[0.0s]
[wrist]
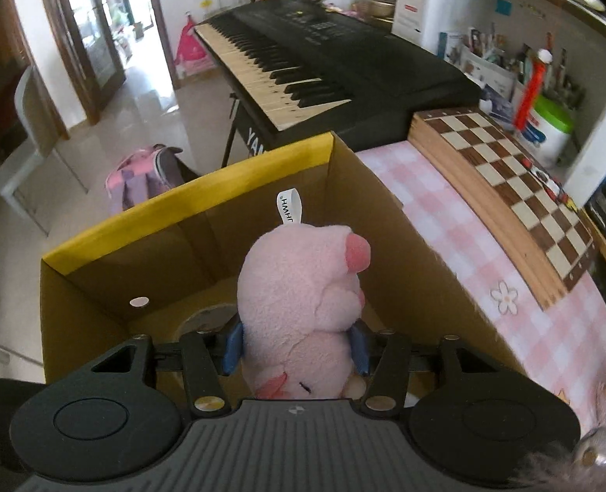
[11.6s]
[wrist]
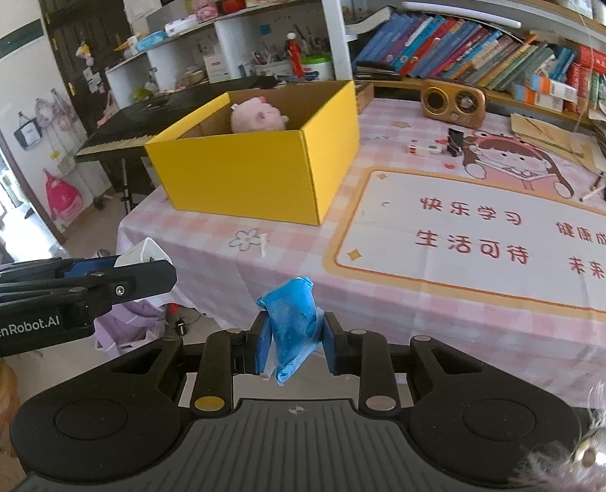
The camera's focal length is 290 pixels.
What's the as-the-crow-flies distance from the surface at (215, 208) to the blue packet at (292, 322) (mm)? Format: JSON {"result_mm": 286}
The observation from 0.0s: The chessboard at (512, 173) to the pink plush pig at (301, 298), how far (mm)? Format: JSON {"result_mm": 321}
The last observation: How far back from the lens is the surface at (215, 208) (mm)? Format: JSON {"result_mm": 383}
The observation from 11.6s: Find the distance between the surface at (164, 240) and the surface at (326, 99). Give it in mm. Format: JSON {"result_mm": 326}
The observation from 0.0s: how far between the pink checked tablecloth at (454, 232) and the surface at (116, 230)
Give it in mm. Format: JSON {"result_mm": 308}
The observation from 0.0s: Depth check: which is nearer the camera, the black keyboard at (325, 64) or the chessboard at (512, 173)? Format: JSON {"result": "chessboard"}
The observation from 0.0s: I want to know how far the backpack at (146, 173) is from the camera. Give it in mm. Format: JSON {"result_mm": 807}
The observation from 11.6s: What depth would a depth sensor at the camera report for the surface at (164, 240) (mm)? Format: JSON {"result_mm": 376}
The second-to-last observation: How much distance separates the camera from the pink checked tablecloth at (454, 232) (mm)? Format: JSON {"result_mm": 286}
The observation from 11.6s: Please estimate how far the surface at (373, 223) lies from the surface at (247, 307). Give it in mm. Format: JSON {"result_mm": 203}
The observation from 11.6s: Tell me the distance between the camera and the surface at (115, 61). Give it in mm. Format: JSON {"result_mm": 1246}
